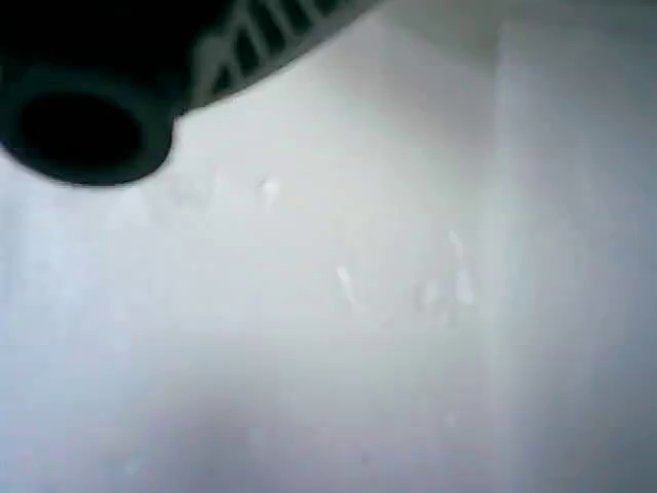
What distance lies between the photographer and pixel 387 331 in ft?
0.759

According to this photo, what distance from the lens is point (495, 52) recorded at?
0.197 metres

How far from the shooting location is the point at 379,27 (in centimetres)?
19.3

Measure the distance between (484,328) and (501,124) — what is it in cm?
9.8

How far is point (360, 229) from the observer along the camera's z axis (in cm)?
21.6

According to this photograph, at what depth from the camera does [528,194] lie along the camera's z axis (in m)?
0.215

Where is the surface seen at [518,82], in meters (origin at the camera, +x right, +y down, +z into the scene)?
(0.084, -0.067, 0.201)

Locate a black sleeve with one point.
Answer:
[87,127]

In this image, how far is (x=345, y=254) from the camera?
0.219m

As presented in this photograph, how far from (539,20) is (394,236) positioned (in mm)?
109

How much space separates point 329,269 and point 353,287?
15 mm

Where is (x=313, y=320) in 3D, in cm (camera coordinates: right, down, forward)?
(-0.4, 4.0, 22.8)

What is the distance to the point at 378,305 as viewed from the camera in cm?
22.7

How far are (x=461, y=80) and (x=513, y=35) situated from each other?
0.089ft

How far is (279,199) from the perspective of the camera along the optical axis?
0.691 feet
